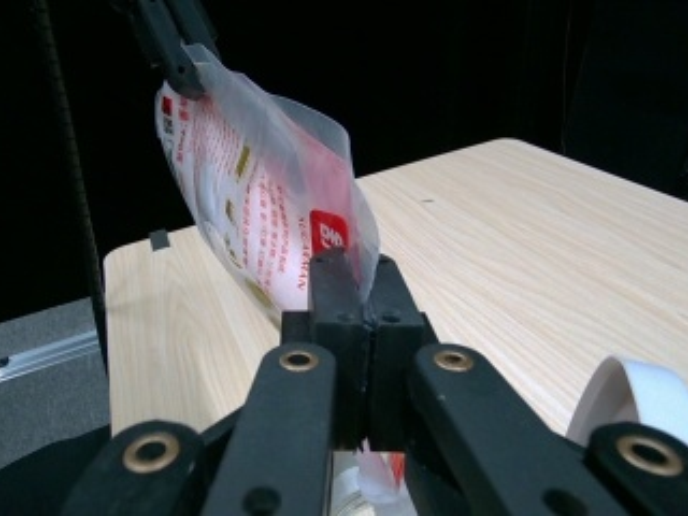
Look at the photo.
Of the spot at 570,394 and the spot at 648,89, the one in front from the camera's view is the spot at 570,394.
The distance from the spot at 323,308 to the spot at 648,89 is 160.5 centimetres.
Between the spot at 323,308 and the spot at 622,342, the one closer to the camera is the spot at 323,308.
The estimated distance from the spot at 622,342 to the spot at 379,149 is 120.1 centimetres.
